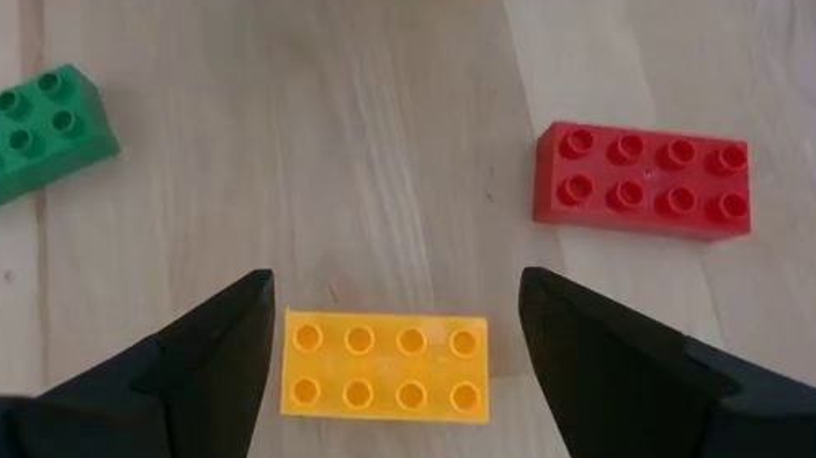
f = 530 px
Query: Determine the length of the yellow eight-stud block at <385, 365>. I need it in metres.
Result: about 0.062 metres
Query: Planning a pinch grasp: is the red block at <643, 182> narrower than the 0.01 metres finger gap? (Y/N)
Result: N
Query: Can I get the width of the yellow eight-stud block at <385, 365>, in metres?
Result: about 0.031 metres
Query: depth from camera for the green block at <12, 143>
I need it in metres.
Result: about 0.182 metres
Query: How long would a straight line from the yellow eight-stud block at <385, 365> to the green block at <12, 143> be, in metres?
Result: about 0.147 metres
